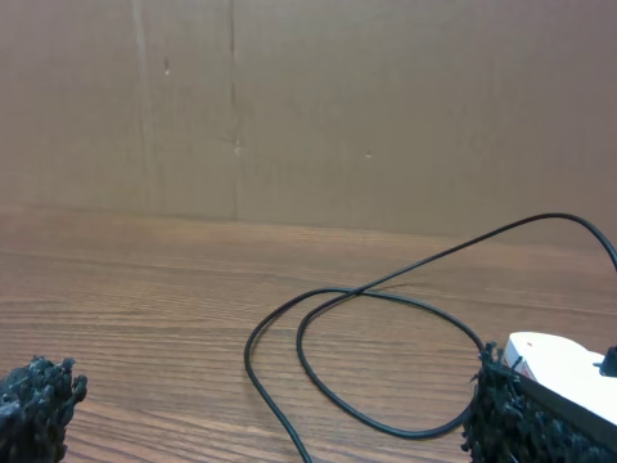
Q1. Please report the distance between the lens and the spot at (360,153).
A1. 60.1 cm

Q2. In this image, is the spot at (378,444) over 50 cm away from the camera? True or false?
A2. false

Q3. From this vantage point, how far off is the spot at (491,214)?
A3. 61.5 cm

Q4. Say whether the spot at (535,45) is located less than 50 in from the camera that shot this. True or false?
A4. true

